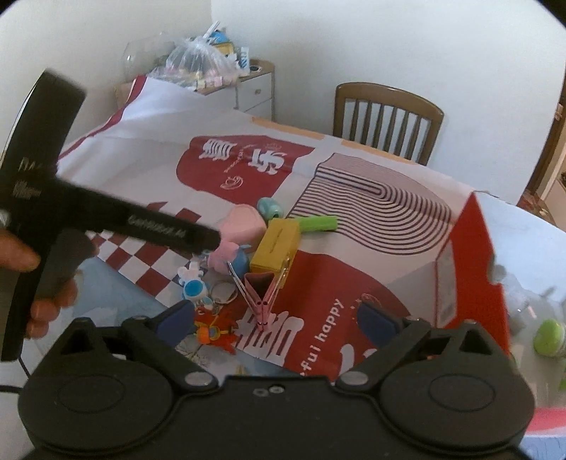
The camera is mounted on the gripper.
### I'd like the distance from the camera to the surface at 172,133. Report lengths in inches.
Relative to the camera, the surface at 172,133 sits at a depth of 21.0 in.

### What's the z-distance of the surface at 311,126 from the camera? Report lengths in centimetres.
Relative to the camera, the surface at 311,126 sits at a depth of 117.5 cm.

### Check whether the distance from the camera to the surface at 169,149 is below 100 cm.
Yes.

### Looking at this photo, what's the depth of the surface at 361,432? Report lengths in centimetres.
The surface at 361,432 is at a depth of 4.0 cm.

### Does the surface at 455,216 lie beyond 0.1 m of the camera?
Yes.

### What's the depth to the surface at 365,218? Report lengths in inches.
Relative to the camera, the surface at 365,218 sits at a depth of 13.3 in.

